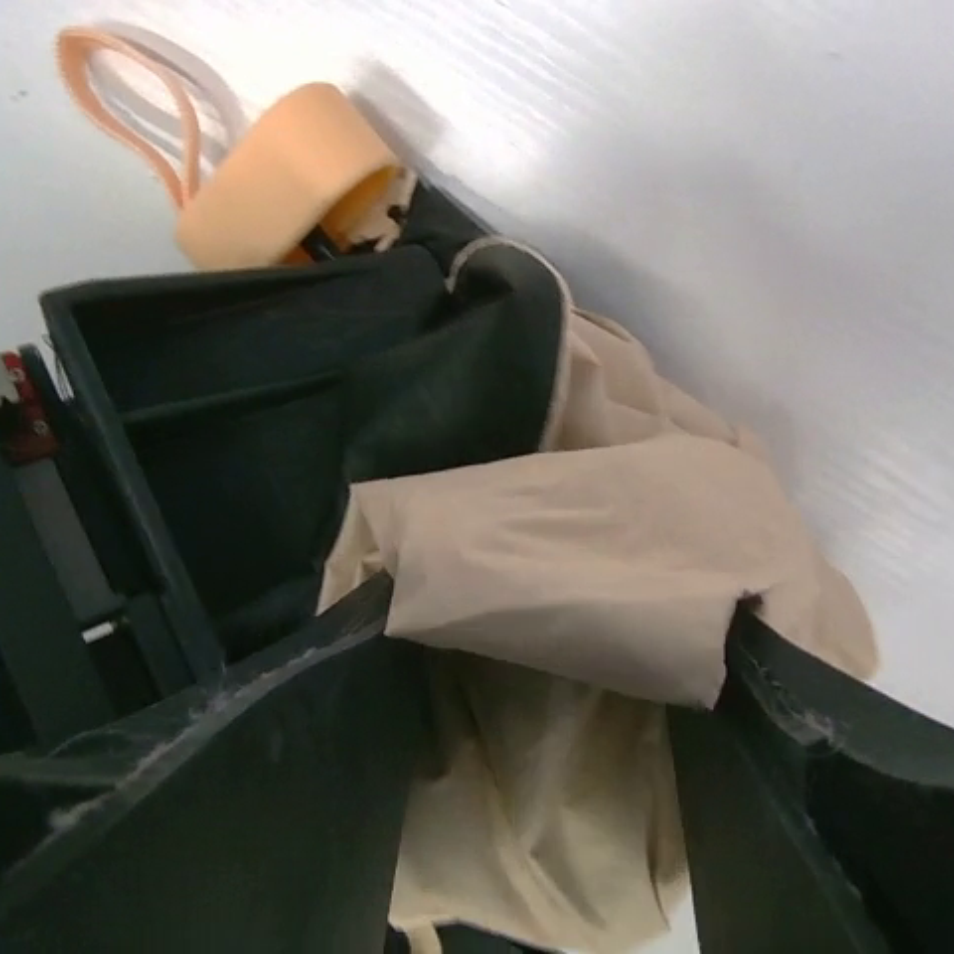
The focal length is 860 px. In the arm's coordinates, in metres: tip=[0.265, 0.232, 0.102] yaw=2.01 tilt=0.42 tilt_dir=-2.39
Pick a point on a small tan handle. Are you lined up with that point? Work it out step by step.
Small tan handle: pixel (301, 177)
Going straight down, the gripper lands at: (541, 578)
Gap right in the picture: about -0.060 m
Gap up in the picture: about 0.057 m
Picture right, in the arm's axes = (cos(yaw), sin(yaw)) = (cos(2.01), sin(2.01)) = (-0.425, 0.905)
Picture up, in the arm's axes = (-sin(yaw), cos(yaw)) = (-0.905, -0.425)
Move = gap right * picture right + gap up * picture up = -0.060 * (-0.425, 0.905) + 0.057 * (-0.905, -0.425) = (-0.026, -0.079) m
Target = tip + move = (0.265, 0.232) + (-0.026, -0.079) = (0.239, 0.153) m
Length of the move = sqrt((-0.026)^2 + (-0.079)^2) = 0.083 m
Lined up (within 0.02 m)? 0.083 >= 0.02, so no
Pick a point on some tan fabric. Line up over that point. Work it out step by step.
Tan fabric: pixel (577, 557)
Going straight down, the gripper lands at: (541, 578)
Gap right in the picture: about 0.009 m
Gap up in the picture: about 0.023 m
Picture right, in the arm's axes = (cos(yaw), sin(yaw)) = (cos(2.01), sin(2.01)) = (-0.425, 0.905)
Picture up, in the arm's axes = (-sin(yaw), cos(yaw)) = (-0.905, -0.425)
Move = gap right * picture right + gap up * picture up = 0.009 * (-0.425, 0.905) + 0.023 * (-0.905, -0.425) = (-0.025, -0.002) m
Target = tip + move = (0.265, 0.232) + (-0.025, -0.002) = (0.240, 0.230) m
Length of the move = sqrt((-0.025)^2 + (-0.002)^2) = 0.025 m
Lined up before the move (within 0.02 m)? 0.025 >= 0.02, so no
